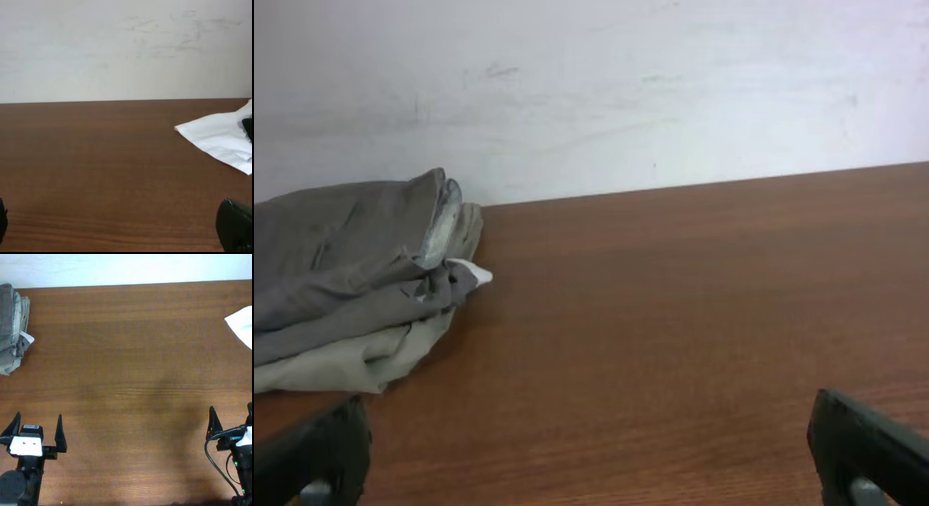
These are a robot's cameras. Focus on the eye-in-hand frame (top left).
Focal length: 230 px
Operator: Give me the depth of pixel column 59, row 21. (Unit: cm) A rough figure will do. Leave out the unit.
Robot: 54
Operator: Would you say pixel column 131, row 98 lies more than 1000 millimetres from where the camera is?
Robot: no
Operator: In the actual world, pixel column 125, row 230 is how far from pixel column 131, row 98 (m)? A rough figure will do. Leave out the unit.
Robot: 0.41
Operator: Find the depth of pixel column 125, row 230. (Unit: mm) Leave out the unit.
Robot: 281
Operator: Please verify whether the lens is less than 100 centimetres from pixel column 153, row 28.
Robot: yes
